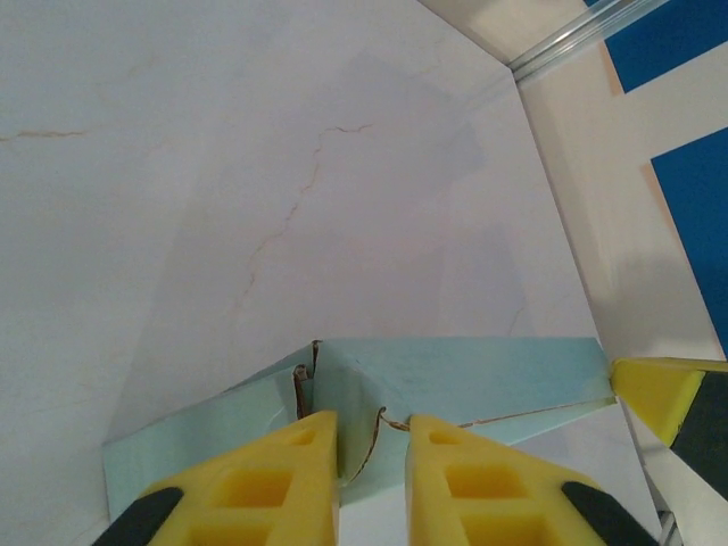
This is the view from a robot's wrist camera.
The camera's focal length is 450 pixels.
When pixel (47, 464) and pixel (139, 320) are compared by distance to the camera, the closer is pixel (47, 464).
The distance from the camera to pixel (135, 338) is 19.9 cm.
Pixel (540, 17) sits 67.1 cm from the camera.
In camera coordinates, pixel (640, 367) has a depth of 20.6 cm.
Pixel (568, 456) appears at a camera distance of 45.9 cm.
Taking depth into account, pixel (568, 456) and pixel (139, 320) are 43.8 cm apart.
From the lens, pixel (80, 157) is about 20.5 cm away.
